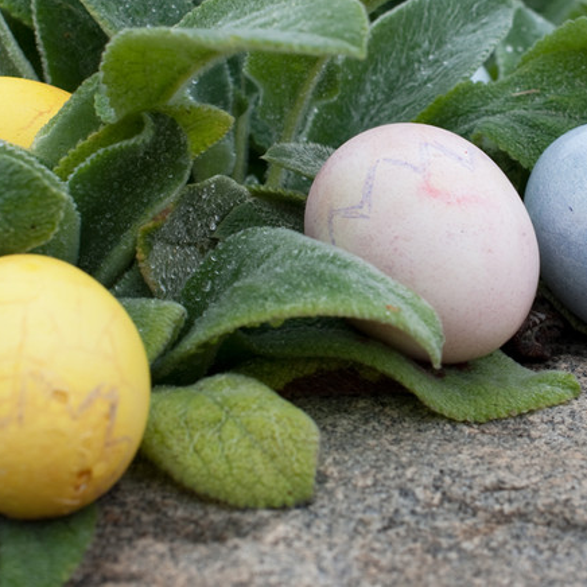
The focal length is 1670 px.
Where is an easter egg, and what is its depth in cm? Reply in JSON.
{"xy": [30, 387], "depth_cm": 29.4}
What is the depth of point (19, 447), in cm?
29.4
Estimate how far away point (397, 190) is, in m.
0.34
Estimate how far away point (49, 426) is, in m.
0.29
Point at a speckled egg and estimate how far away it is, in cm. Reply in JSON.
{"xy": [431, 232], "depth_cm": 33.9}
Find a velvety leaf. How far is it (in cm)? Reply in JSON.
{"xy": [424, 383], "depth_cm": 34.4}
